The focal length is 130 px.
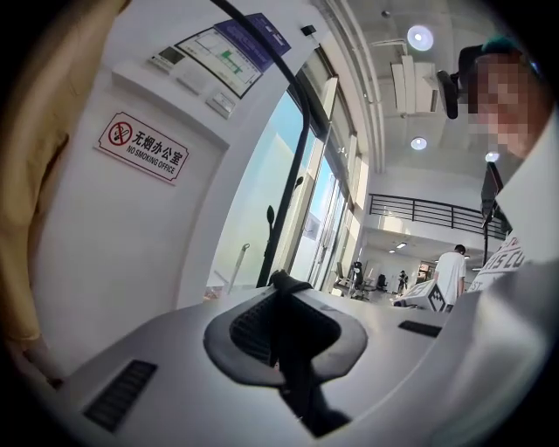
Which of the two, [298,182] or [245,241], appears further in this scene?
[245,241]

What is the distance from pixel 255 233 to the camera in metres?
1.031

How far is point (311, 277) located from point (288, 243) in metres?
0.891

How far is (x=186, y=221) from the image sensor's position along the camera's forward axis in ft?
1.139

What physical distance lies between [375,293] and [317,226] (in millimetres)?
4772

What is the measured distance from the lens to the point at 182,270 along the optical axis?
33.8 cm

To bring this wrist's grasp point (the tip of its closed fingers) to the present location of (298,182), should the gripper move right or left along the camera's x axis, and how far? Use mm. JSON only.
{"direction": "right", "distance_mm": 45}

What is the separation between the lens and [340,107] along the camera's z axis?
236.9cm

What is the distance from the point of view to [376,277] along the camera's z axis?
14.993 ft

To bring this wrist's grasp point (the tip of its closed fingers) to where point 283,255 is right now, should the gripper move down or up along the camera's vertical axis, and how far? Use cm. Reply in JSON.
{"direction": "down", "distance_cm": 27.7}

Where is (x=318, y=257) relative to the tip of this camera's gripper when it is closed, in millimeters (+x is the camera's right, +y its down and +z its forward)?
(567, 467, 1794)

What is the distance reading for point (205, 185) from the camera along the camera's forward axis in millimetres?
373

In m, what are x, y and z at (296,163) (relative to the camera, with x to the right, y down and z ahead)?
(0.045, -0.166, 0.344)

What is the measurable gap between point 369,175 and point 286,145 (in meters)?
3.746

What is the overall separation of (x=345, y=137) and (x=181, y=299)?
401.6cm

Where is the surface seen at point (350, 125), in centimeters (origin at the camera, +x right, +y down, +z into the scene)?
(194.8, -272.1, 288.0)

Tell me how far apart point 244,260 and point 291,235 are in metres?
0.567

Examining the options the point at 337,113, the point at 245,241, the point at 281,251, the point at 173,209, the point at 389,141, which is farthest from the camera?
the point at 389,141

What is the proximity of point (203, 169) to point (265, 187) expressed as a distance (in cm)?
70.0

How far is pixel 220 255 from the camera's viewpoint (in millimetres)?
818

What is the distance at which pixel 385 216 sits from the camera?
3.829 metres

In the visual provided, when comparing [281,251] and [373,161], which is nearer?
[281,251]

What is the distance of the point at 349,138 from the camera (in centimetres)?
305.7

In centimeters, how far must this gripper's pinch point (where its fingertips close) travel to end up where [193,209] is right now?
38.1

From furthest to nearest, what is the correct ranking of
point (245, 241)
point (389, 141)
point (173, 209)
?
point (389, 141) > point (245, 241) > point (173, 209)

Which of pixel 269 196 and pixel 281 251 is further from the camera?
pixel 281 251

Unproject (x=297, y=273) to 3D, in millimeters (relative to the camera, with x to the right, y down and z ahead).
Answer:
(228, 663, 1662)
